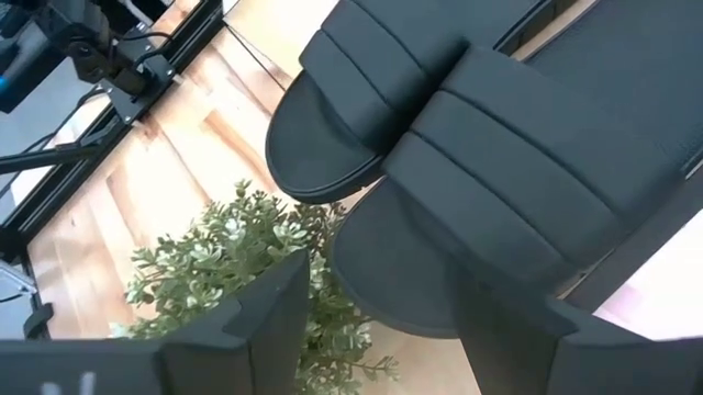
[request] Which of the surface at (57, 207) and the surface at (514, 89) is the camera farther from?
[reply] surface at (57, 207)
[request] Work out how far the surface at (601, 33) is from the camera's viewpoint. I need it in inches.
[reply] 7.2
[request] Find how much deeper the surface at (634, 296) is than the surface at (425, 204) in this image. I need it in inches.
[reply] 3.2
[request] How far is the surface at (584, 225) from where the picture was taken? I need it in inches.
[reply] 5.6
